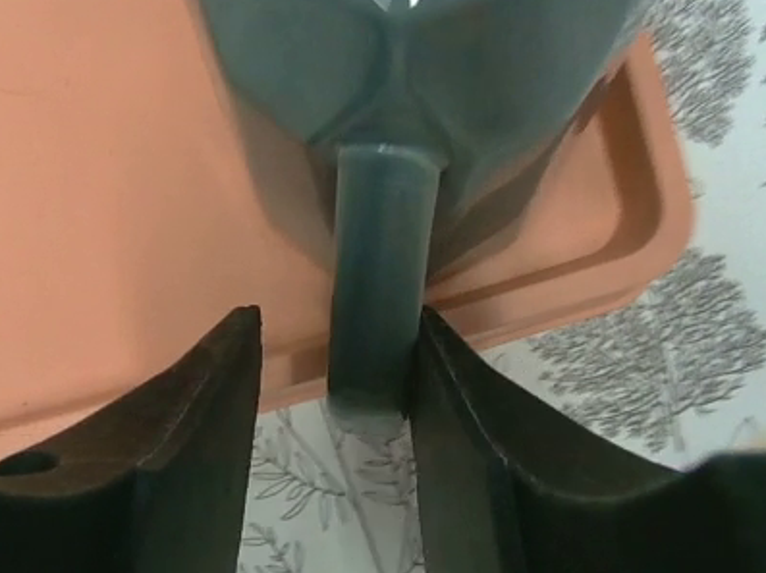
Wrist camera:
Input: With the gripper at the image centre, which of its sides is less likely to bump the tray at pixel [4, 217], right or left?
Output: right
Input: Swinging the camera left or right: which one points it more away from the tray at pixel [4, 217]?
Output: right
